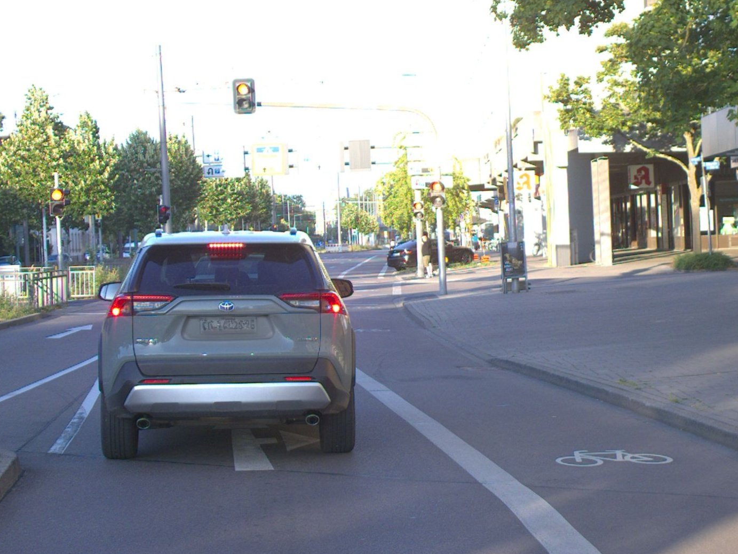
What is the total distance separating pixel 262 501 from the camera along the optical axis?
439 inches

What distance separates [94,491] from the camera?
11702mm

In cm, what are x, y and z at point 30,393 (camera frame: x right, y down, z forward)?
(-367, 126, 1988)

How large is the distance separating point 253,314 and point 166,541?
2792mm

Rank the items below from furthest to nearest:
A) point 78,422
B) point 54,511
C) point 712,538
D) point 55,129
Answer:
point 55,129, point 78,422, point 54,511, point 712,538

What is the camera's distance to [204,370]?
40.4ft

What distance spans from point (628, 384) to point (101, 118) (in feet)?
171

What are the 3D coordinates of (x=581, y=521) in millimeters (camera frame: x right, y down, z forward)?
(1172, 1337, 10088)

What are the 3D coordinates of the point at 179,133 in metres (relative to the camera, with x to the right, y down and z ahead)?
(-8.06, -6.05, 77.62)

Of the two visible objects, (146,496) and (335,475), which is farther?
(335,475)

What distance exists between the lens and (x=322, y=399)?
40.5 ft

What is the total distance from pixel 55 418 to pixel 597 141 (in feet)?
178

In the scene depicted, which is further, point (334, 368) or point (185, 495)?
point (334, 368)

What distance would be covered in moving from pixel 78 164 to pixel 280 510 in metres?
48.8

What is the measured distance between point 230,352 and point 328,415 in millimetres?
795

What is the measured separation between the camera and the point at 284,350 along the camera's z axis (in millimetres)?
12376

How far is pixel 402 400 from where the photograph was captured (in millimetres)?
18422

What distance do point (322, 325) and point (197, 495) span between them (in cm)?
160

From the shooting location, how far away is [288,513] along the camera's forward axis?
10.7 m

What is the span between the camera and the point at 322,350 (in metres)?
12.4

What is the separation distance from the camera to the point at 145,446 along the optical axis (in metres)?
13.0

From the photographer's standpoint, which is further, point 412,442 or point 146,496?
point 412,442

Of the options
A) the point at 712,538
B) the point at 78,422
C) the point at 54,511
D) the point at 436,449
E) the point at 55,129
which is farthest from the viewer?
the point at 55,129
